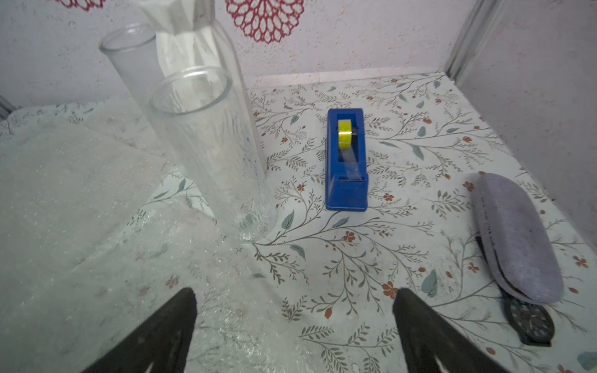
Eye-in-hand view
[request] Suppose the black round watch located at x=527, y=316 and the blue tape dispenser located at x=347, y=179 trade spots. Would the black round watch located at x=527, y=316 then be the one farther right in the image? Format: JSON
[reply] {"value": "no"}
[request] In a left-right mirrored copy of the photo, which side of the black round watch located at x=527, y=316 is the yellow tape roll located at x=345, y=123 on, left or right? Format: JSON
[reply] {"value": "right"}
